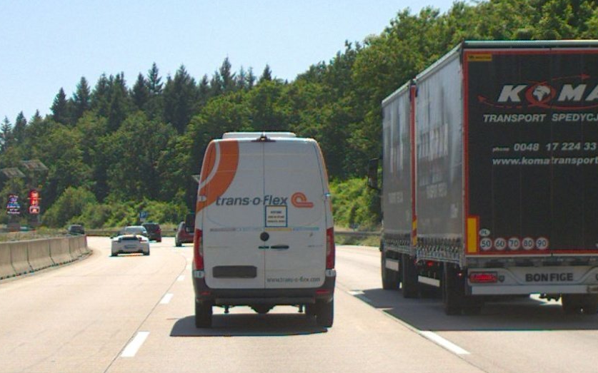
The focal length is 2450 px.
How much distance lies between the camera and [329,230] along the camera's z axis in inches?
1249

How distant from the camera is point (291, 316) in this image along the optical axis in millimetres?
33139

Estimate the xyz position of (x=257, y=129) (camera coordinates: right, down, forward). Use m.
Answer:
(-0.60, -0.83, 35.51)

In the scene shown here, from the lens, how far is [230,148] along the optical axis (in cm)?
3182

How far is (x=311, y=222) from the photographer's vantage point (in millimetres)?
31504

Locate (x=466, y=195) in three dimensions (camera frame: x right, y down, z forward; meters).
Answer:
(2.60, 0.13, 38.24)

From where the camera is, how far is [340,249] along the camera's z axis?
31676 millimetres

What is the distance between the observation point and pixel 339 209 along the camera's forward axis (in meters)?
31.7

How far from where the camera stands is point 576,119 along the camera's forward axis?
3434 cm

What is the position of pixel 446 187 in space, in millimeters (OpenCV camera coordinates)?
(2554, 30, 42425)

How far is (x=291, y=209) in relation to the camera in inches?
1247

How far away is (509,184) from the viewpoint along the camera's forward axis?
113ft
